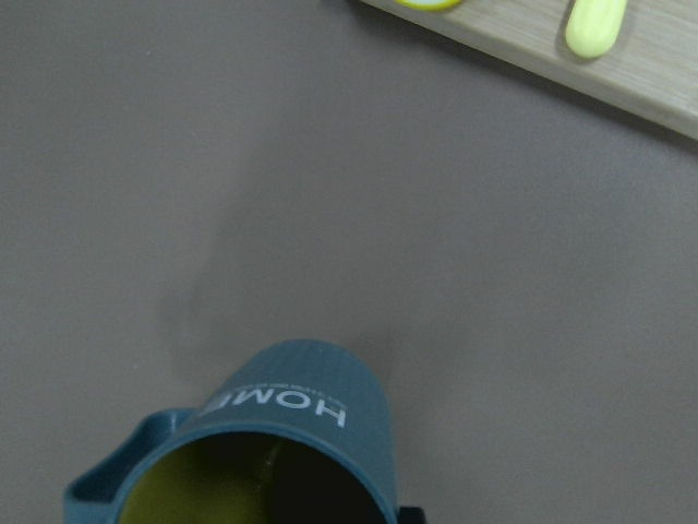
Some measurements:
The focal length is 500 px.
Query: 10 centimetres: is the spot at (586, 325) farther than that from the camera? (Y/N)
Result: Y
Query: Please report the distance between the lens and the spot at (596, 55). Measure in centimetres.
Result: about 22.5 centimetres
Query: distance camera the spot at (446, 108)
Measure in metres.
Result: about 0.251 metres
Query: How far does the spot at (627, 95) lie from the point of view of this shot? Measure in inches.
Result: about 9.0 inches
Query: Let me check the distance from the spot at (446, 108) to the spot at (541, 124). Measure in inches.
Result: about 1.8 inches
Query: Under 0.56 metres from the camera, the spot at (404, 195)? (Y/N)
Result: Y
